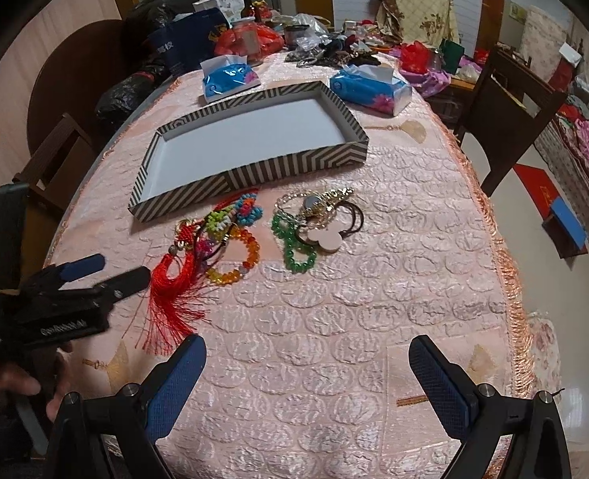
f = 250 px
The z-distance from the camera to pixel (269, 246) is 26 cm.
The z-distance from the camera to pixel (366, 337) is 20 cm.
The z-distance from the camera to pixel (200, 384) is 19 cm.
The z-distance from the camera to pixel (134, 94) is 73 cm.
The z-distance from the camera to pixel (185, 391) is 8 cm.
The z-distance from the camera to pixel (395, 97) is 35 cm.
